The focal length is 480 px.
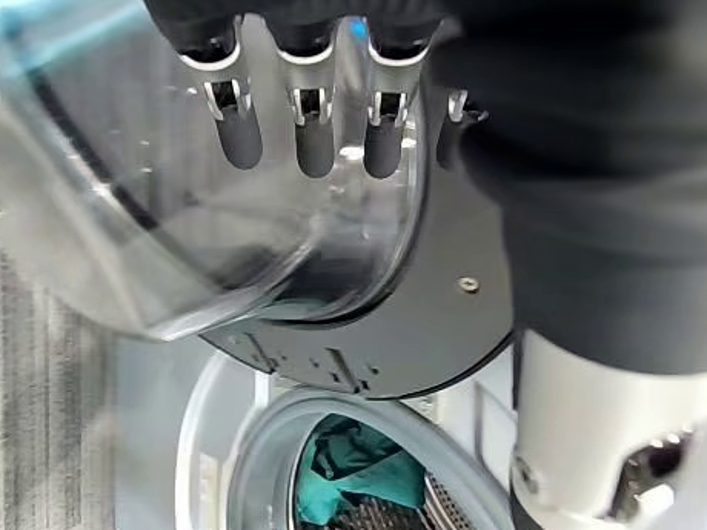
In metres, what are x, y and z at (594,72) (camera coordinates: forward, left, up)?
(0.050, -0.025, 0.020)

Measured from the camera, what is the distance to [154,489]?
0.566m

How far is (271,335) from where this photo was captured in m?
0.337

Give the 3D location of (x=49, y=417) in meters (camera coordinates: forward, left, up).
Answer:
(0.581, 0.362, -0.182)

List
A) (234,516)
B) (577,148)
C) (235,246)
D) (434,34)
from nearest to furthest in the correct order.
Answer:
(577,148) → (434,34) → (235,246) → (234,516)

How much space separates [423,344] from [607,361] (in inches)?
7.61

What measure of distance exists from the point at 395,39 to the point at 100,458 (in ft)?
2.251

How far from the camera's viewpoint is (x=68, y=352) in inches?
23.36

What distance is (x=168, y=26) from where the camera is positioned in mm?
97

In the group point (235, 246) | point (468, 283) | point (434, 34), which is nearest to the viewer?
point (434, 34)

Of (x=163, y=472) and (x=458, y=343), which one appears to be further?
(x=163, y=472)

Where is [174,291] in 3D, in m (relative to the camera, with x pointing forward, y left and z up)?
(0.276, 0.102, -0.015)

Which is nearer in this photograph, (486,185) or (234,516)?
(486,185)

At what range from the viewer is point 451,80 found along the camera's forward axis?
69 mm

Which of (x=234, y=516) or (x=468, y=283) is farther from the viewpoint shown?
(x=234, y=516)

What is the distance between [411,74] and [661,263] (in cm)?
9.4

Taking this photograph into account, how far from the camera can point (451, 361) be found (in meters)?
0.253

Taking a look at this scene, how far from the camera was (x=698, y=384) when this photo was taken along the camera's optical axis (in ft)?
0.224

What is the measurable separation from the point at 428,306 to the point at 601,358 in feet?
0.582

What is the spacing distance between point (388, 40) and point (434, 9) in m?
0.054

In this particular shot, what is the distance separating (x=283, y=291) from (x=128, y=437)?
1.480 feet

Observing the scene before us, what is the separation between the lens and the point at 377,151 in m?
0.172

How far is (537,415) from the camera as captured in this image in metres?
0.085
